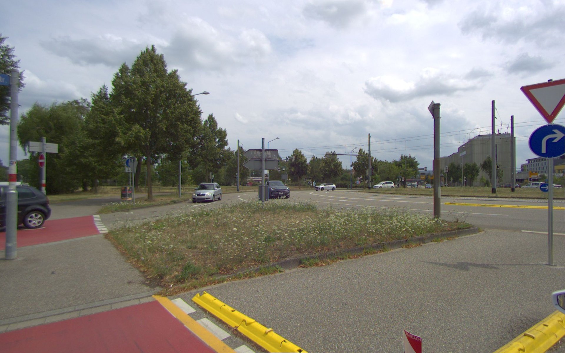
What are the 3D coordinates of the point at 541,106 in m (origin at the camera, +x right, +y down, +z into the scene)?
(4.69, -1.26, 5.28)

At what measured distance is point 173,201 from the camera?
69.4 ft

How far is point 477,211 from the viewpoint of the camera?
12.7 metres

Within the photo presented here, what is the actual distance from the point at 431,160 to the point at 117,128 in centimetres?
1898

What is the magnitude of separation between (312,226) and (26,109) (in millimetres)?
42299

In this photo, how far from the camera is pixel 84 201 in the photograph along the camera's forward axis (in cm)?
2100

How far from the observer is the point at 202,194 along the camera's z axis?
22.6m

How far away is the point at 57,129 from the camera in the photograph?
32283 mm

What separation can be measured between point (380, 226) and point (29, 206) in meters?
11.1

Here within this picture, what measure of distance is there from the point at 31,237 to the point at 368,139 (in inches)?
1732

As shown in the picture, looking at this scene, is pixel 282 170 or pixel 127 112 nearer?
pixel 127 112

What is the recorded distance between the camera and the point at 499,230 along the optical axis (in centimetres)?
837

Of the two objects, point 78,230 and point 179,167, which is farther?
point 179,167

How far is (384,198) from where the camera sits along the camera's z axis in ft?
68.9

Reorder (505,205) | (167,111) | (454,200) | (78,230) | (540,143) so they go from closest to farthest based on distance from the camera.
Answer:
(540,143) < (78,230) < (505,205) < (454,200) < (167,111)

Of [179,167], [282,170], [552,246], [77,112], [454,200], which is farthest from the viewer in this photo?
[282,170]

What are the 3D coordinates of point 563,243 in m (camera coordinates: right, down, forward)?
(6.47, 1.44, 6.72)

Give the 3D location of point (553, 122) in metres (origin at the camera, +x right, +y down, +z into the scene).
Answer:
(4.79, -0.96, 5.17)

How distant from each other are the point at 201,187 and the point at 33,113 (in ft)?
78.8

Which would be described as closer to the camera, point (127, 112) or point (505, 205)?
point (505, 205)

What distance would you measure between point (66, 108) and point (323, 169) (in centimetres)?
5300

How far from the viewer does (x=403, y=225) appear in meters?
7.15

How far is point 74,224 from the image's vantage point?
9862 mm
